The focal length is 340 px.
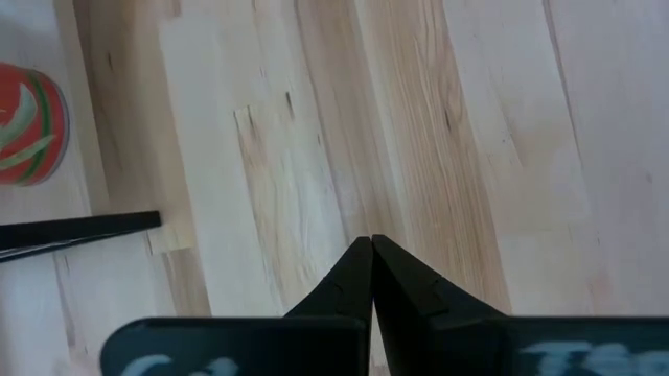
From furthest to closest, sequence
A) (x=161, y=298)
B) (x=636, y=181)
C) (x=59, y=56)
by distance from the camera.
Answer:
(x=161, y=298), (x=59, y=56), (x=636, y=181)

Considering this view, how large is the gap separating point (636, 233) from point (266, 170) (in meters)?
0.188

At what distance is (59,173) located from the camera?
0.619 feet

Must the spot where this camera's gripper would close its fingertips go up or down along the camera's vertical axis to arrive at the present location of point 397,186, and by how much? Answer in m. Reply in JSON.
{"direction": "up", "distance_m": 0.022}

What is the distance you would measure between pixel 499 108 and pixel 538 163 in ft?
0.108

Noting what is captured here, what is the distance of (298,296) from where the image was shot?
19.9 centimetres

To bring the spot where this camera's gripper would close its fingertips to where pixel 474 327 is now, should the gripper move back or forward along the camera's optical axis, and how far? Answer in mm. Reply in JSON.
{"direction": "back", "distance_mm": 67}

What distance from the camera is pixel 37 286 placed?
262mm

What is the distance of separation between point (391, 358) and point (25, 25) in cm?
26.5

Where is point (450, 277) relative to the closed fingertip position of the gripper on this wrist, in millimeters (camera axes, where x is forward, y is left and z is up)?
(66, -48, -25)

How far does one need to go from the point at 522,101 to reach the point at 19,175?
0.859 ft

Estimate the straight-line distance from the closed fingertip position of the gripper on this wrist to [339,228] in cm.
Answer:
8.2

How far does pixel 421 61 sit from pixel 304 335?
0.171m

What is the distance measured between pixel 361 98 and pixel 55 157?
6.74 inches

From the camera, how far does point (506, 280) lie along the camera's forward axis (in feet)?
0.550

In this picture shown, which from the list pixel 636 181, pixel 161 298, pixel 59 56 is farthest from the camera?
pixel 161 298

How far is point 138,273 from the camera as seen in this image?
0.233 m

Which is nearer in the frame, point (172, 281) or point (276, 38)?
point (276, 38)

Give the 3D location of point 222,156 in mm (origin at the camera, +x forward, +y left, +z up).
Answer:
(212, 72, 22)

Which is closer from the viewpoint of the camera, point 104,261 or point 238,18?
point 238,18

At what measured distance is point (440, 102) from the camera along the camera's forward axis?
0.175m

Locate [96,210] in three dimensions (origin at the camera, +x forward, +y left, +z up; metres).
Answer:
(0.186, 0.133, -0.010)

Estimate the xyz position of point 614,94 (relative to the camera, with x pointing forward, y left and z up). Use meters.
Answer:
(0.153, -0.127, 0.045)

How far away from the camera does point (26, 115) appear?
0.550 ft

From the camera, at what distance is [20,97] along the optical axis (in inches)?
6.55

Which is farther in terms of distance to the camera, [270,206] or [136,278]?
[136,278]

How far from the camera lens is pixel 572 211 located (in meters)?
0.159
